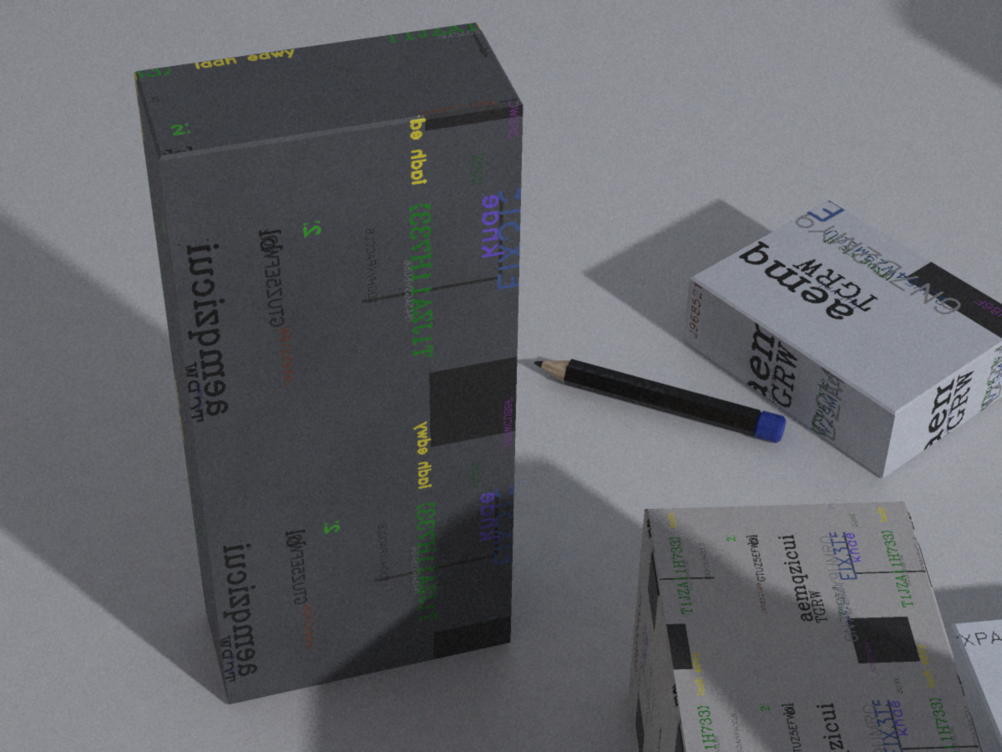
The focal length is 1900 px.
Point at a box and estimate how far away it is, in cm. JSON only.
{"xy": [343, 346], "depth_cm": 45.8}
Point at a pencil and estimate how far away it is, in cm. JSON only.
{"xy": [668, 398], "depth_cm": 61.8}
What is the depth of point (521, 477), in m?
0.600
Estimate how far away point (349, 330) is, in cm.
45.5
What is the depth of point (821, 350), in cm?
60.5
